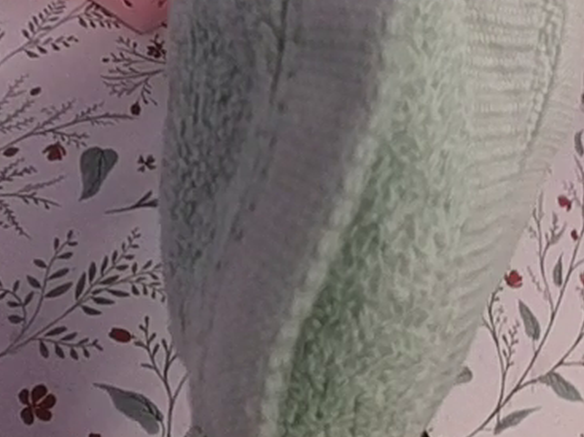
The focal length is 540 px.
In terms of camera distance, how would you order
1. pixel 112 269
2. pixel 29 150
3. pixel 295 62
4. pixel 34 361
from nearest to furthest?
pixel 295 62 < pixel 34 361 < pixel 112 269 < pixel 29 150

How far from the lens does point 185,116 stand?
6.5 cm

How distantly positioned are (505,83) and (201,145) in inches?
1.43

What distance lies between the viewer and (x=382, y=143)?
0.052 meters

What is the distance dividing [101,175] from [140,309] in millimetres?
75

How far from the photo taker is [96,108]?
0.933ft

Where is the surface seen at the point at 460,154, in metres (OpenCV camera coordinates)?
(0.018, -0.006, 0.055)

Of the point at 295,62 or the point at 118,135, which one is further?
the point at 118,135

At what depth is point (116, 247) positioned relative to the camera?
246mm

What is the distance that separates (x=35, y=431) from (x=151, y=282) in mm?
85

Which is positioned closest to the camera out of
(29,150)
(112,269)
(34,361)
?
(34,361)

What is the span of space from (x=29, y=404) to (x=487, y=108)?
21.3 cm

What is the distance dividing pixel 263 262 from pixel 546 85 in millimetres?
40

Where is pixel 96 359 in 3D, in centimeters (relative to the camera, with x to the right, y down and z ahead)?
(-8.3, 6.2, 21.7)

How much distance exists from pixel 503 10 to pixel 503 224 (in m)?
0.025

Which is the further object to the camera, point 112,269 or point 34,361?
point 112,269

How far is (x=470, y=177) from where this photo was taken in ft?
0.185

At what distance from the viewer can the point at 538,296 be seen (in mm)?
281

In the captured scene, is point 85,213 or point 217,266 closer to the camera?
point 217,266

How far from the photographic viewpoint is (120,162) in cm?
27.0

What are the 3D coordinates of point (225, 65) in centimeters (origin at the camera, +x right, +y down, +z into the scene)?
(-0.8, -1.7, 5.9)

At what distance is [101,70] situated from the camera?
0.299 meters

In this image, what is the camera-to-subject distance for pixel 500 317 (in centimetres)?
27.0
